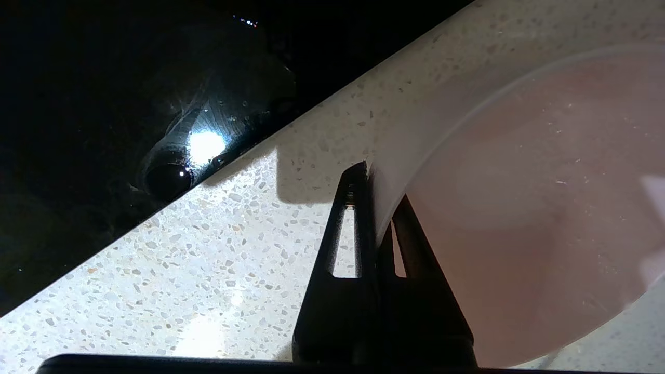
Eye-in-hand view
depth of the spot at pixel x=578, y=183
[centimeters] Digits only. 15.8
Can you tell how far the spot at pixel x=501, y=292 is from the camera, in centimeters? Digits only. 17.4
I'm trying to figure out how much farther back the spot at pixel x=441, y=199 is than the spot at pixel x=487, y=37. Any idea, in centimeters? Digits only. 2.4
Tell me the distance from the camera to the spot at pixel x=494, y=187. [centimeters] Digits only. 16.9
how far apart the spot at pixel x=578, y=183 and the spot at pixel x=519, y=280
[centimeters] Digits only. 5.6
